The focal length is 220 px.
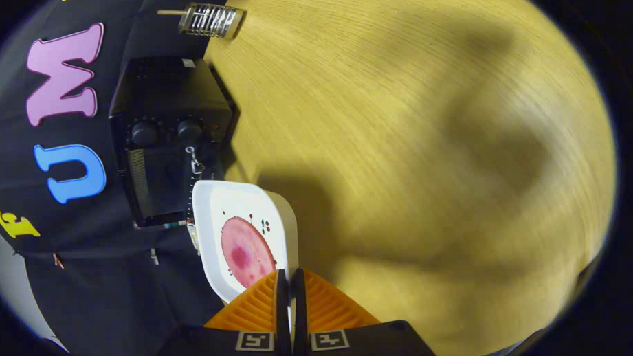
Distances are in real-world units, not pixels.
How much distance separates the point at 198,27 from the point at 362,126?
359mm

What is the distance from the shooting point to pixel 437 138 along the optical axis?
0.439ft

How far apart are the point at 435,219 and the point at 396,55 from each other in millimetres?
144

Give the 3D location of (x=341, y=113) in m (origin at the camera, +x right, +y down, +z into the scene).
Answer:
(0.022, -0.064, 0.185)

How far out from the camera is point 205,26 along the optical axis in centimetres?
25.8

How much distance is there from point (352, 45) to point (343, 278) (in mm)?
260

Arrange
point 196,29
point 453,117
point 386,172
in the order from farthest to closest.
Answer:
point 196,29 > point 386,172 > point 453,117

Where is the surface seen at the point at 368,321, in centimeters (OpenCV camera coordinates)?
(2.7, 7.6, 8.0)

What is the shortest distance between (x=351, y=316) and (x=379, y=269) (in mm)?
103

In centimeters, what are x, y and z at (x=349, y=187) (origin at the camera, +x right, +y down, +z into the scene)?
(2.9, 1.0, 19.2)

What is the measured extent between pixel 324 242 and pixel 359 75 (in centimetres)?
18.8

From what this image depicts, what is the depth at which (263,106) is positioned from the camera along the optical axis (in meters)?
0.255

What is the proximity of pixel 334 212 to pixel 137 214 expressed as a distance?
45.8 centimetres

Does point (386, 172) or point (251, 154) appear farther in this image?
point (251, 154)

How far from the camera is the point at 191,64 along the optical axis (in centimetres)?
34.4

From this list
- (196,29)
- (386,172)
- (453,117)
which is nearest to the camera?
(453,117)

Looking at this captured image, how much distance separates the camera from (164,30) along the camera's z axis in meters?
0.357

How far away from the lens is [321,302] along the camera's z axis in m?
0.100

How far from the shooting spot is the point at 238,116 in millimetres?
307

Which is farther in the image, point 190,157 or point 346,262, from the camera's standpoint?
point 190,157

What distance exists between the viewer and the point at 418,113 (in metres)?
0.140

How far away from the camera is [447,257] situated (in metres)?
0.135

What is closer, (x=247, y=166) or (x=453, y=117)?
(x=453, y=117)
